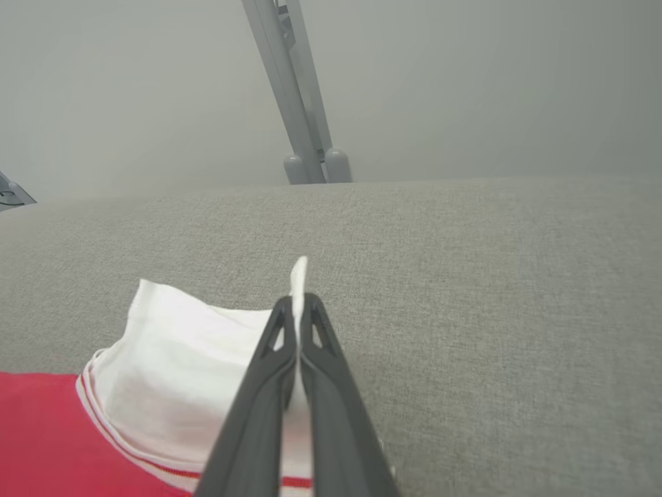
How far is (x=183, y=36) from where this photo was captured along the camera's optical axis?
484 millimetres

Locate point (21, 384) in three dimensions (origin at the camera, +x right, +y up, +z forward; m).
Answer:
(-0.192, -0.085, 0.186)

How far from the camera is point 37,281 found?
0.292 metres

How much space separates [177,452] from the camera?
0.424 ft

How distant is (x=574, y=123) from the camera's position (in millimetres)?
458

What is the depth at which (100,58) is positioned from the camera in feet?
1.760

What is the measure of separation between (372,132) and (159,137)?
41.8cm

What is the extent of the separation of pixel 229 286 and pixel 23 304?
0.670 feet

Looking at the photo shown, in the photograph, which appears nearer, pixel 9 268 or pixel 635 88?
pixel 9 268

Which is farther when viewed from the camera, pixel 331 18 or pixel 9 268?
pixel 331 18

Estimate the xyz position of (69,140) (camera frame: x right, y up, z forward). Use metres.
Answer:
(-0.595, 0.247, 0.702)

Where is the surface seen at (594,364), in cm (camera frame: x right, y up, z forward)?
(11.8, -5.2, 16.4)

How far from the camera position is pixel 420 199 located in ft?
0.931

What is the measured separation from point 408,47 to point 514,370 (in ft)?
1.357

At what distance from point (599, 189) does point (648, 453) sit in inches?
7.32

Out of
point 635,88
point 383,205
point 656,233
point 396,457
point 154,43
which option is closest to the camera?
point 396,457

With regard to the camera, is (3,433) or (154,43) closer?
(3,433)

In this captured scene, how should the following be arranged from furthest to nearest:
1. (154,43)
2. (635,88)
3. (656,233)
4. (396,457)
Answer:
(154,43), (635,88), (656,233), (396,457)

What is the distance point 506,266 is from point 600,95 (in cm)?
35.7

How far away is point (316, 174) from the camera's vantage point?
0.622 m

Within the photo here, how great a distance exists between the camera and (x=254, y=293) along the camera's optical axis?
0.228 metres

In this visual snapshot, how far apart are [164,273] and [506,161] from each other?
0.486 meters

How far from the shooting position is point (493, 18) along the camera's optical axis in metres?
0.397
